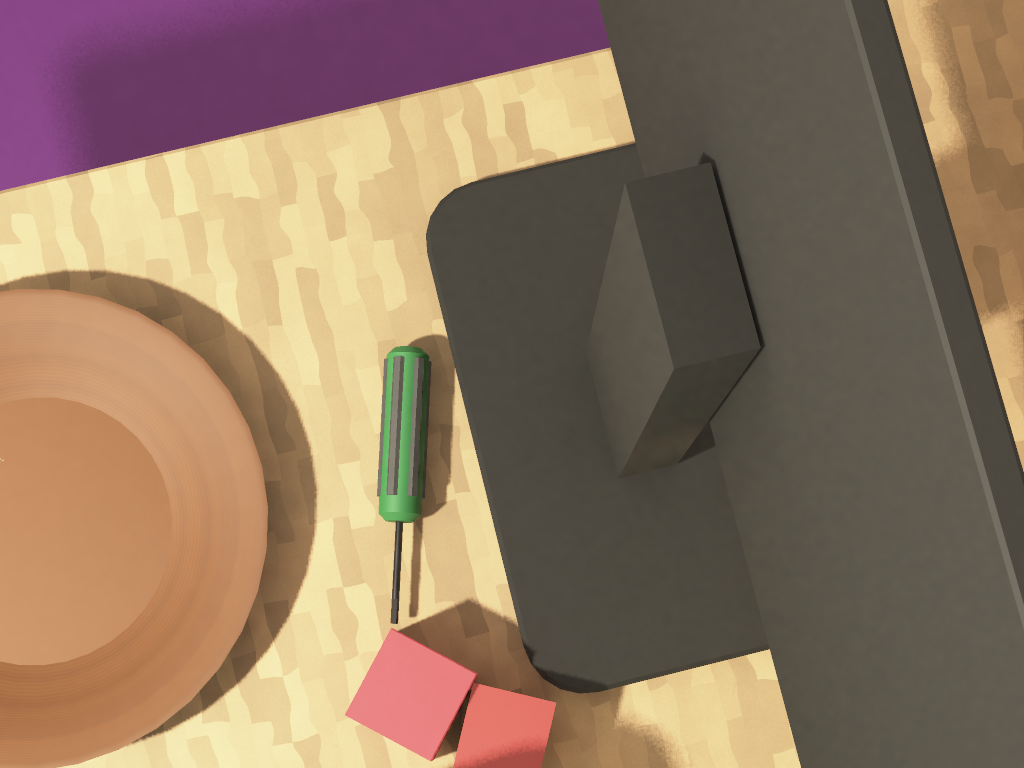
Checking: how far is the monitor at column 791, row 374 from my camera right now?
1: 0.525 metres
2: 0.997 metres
1
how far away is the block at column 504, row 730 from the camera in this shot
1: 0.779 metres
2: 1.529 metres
1
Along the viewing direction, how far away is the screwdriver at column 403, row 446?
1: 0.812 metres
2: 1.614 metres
1
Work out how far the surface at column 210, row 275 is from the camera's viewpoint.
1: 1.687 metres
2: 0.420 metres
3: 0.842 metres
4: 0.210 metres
3
